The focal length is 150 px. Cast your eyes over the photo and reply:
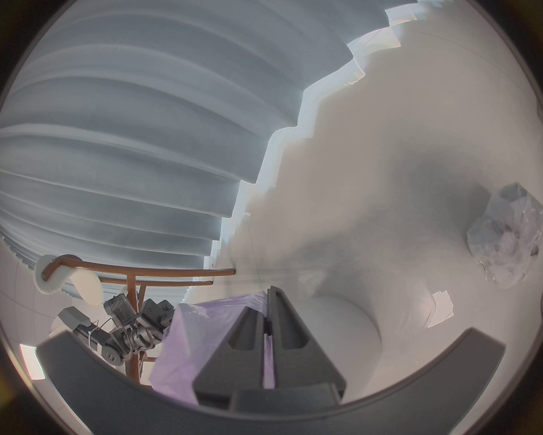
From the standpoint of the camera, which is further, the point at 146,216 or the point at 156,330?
the point at 146,216

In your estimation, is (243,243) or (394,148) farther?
(243,243)

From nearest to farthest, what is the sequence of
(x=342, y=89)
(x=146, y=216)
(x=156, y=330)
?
(x=156, y=330) < (x=342, y=89) < (x=146, y=216)

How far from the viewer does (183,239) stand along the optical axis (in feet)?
2.335

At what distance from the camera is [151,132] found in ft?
0.877

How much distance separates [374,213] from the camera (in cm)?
20.8

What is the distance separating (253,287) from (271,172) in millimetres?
380

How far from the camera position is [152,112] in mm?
254

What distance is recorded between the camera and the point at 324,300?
249 millimetres

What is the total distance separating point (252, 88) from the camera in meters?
0.260

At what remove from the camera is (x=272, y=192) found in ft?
1.473

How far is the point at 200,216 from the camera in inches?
24.75

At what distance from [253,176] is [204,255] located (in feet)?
1.922

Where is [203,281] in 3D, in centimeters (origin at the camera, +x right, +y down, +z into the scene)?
(-40.4, 38.3, 78.6)

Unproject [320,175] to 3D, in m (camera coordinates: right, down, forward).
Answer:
(0.110, -0.094, 0.310)

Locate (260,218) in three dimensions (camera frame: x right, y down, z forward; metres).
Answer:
(-0.034, 0.004, 0.478)

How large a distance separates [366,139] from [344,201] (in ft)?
0.428

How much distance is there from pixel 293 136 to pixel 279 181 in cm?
14.5

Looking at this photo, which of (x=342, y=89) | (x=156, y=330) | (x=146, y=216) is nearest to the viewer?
(x=156, y=330)

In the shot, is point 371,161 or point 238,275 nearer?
point 371,161

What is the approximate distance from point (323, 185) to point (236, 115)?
310 mm

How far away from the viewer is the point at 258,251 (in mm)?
456

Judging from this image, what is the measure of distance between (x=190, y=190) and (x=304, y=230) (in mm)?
409
